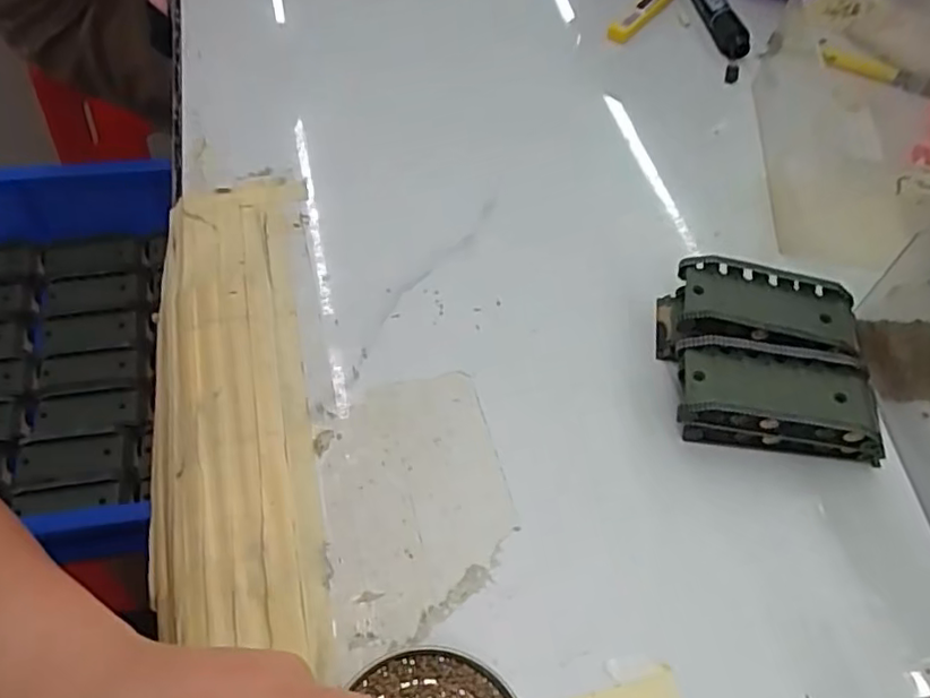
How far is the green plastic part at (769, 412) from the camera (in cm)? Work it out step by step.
Edge pixels: (678, 386), (878, 412)
Physical size ≈ 9.9 cm
Size in pixels = sqrt((878 - 678)^2 + (412 - 386)^2) = 202 px
Focal length ≈ 670 px
Distance from the camera = focal length * physical size / size in pixels = 670 * 9.9 / 202 = 32.8 cm
